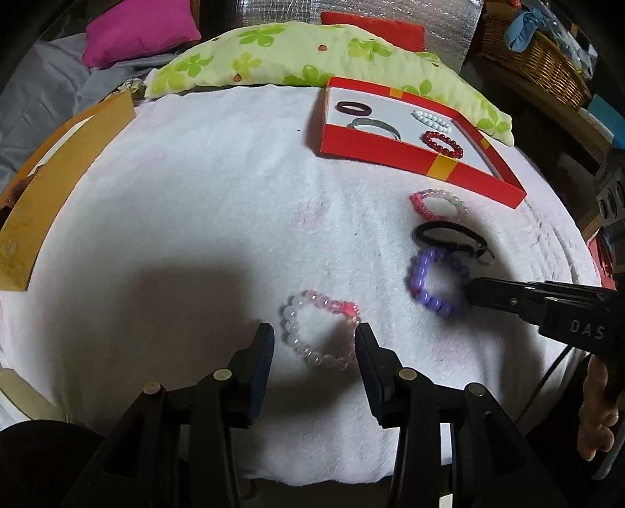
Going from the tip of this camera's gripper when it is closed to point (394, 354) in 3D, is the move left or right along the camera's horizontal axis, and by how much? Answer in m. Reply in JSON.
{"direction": "right", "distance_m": 0.034}

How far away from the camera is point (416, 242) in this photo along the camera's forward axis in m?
0.168

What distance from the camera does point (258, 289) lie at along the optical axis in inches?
5.35

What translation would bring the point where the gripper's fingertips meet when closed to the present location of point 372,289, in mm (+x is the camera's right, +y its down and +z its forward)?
(37, -22, 14)

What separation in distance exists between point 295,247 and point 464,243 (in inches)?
5.54

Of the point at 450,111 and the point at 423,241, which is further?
the point at 450,111

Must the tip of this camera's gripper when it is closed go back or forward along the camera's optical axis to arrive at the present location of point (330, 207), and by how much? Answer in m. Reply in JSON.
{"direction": "forward", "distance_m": 0.045}

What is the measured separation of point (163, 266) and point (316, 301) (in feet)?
0.335

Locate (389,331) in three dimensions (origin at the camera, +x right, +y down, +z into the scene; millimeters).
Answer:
(45, 37, 132)

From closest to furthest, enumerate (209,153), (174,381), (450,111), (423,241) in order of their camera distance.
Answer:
(174,381), (423,241), (209,153), (450,111)

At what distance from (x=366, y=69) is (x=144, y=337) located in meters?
0.527

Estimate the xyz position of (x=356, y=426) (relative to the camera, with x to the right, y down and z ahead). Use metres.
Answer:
(0.023, 0.082, 0.103)

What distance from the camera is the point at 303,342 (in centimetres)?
12.4

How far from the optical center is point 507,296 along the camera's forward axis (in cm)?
11.3

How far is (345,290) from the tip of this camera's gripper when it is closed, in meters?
0.031

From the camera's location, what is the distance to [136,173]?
0.599 ft

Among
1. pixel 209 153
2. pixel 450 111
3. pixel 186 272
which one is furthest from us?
pixel 450 111

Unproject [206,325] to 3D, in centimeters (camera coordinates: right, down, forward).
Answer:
(-5.9, 3.2, 12.1)

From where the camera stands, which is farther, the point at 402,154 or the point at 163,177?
the point at 402,154

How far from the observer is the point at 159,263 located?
136 mm

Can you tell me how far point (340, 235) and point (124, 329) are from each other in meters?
0.156

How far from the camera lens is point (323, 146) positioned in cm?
20.8

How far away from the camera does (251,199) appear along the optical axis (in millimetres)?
172

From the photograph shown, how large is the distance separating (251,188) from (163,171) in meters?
0.099

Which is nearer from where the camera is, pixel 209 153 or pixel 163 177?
pixel 163 177

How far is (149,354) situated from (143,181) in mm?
164

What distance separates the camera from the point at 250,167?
19.3cm
